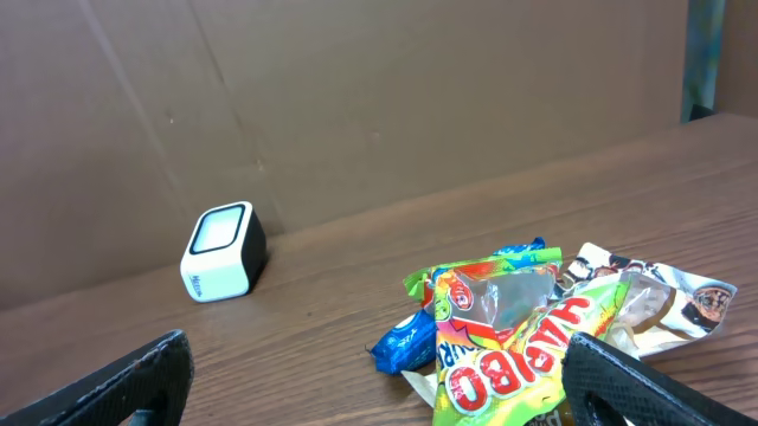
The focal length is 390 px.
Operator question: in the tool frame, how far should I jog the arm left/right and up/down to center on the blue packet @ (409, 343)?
Right: 0.025 meters, then down: 0.148 meters.
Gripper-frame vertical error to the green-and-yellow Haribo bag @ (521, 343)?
Down: 0.099 meters.
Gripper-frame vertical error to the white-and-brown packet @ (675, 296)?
Down: 0.085 meters.
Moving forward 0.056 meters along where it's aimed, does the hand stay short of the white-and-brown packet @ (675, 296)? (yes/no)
Yes.
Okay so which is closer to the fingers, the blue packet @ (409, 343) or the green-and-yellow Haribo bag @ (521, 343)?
green-and-yellow Haribo bag
